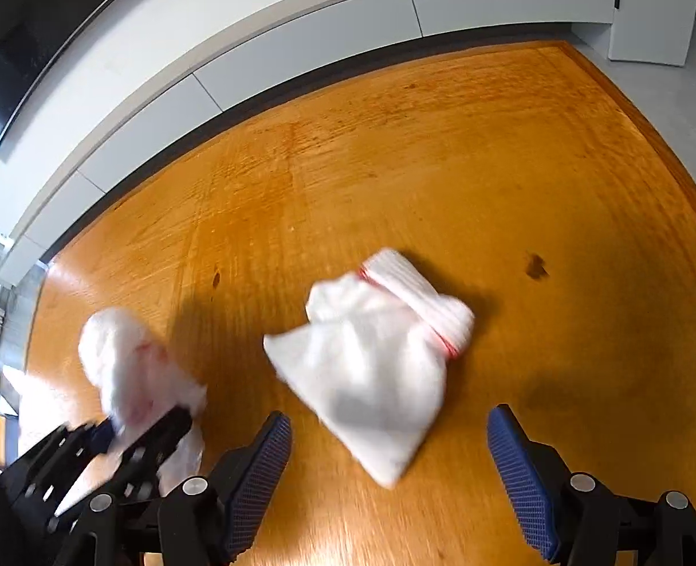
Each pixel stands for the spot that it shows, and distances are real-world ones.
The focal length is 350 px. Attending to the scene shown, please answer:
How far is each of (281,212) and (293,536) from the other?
181 mm

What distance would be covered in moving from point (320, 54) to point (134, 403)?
0.941 metres

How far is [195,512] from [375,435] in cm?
7.6

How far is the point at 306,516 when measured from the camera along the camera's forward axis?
13.2 cm

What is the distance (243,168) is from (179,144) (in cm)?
91.5

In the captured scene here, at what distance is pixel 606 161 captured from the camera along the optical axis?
0.152m

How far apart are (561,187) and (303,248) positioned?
5.69 inches

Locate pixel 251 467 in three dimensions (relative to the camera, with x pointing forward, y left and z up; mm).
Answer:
(80, 27, -47)

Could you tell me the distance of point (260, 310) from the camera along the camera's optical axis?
0.188 m

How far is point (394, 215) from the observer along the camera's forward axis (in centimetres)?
18.3

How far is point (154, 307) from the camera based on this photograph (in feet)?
0.754

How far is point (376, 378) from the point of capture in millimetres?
126

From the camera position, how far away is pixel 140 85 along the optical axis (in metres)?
0.962

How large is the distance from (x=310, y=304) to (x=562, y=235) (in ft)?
0.398

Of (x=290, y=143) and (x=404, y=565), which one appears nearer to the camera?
(x=404, y=565)

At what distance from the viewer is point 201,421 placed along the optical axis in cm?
17.2

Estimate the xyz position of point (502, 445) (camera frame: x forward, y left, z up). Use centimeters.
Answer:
(9.0, -4.6, -4.8)

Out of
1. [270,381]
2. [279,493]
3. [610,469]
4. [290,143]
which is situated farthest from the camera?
[290,143]

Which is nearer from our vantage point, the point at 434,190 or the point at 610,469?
the point at 610,469

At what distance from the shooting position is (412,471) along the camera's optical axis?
0.126 meters

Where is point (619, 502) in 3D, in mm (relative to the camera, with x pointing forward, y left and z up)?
(49, -60, -48)

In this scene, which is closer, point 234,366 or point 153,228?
point 234,366

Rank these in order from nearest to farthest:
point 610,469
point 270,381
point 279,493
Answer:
1. point 610,469
2. point 279,493
3. point 270,381
